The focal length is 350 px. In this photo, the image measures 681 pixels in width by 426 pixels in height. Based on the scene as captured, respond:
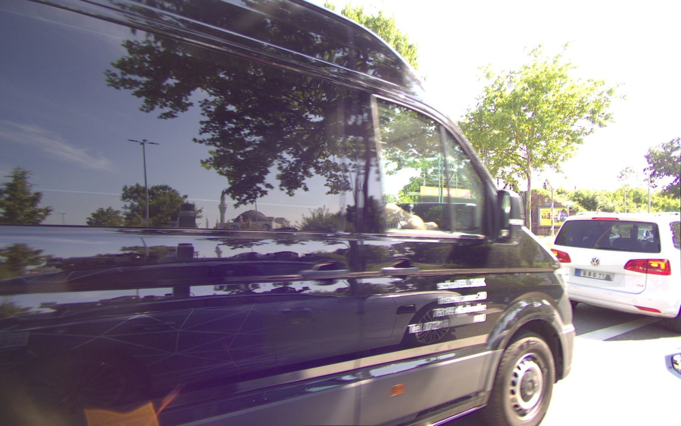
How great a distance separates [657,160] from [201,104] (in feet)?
299

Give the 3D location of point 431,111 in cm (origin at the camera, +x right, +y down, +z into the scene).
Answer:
(52, -59, 206)

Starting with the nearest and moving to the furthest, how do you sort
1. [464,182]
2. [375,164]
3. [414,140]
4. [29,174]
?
[29,174] < [375,164] < [464,182] < [414,140]

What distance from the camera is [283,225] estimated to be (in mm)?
1521

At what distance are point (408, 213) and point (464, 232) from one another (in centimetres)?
41

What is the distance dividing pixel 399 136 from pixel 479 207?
82 cm

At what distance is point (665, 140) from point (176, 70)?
293ft

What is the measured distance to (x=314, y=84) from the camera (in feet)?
5.42

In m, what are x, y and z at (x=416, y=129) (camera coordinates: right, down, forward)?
(0.51, -0.57, 2.41)

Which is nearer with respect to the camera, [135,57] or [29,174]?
[29,174]

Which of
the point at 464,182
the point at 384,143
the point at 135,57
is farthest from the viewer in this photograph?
the point at 384,143

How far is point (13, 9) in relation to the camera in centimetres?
106

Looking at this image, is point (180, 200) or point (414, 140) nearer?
point (180, 200)

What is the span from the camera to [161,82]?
4.22ft

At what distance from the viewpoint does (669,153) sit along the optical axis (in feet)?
215

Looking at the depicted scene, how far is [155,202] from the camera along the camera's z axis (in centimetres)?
130

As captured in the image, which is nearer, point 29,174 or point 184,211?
point 29,174

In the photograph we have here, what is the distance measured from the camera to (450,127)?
2154mm

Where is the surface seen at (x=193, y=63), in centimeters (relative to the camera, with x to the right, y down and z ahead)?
(-59, -58, 139)

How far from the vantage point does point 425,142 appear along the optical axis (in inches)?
98.6

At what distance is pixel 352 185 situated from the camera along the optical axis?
1.69 m

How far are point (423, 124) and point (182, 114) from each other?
150 centimetres

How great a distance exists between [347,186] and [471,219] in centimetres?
107
